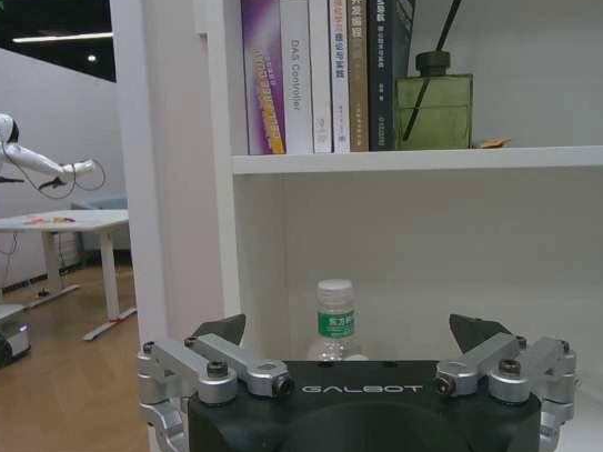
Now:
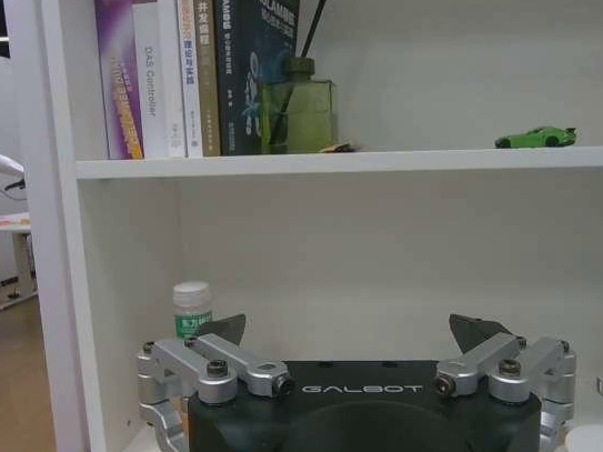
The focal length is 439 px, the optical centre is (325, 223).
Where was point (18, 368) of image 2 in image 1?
[56, 365]
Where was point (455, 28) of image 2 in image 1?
[576, 21]
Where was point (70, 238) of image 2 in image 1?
[222, 234]
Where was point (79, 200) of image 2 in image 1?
[233, 196]
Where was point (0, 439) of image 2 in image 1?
[48, 435]
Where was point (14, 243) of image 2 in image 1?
[44, 241]
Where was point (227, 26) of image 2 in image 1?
[380, 18]
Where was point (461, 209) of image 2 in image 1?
[576, 206]
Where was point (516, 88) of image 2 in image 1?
out of view
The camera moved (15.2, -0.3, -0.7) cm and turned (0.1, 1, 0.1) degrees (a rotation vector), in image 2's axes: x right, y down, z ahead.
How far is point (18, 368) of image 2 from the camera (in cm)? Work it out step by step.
Same point in image 1: (56, 365)
Lens distortion: small
Without the rotation = (56, 365) rotated by (-0.1, -1, -0.1) degrees = (45, 368)
Shift in x = 45 - 18 = 27 px
Pixels from centre = 45 - 325 = -280 px
Depth = (focal length · move right - pixels from centre · move ahead) / shift = (439 · 15.2 - (-280) · (-0.7)) / 27 = (6672.8 - 196) / 27 = 6476.8 / 27 = 239.9 cm
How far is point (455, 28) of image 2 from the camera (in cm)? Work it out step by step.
Same point in image 1: (576, 21)
Lens distortion: small
Without the rotation = (576, 21) rotated by (-0.1, -1, -0.1) degrees = (565, 23)
Shift in x = 565 - 455 = 110 px
Pixels from centre = 565 - 325 = 240 px
Depth = (focal length · move right - pixels from centre · move ahead) / shift = (439 · 15.2 - 240 · (-0.7)) / 110 = (6672.8 - (-168)) / 110 = 6840.8 / 110 = 62.2 cm
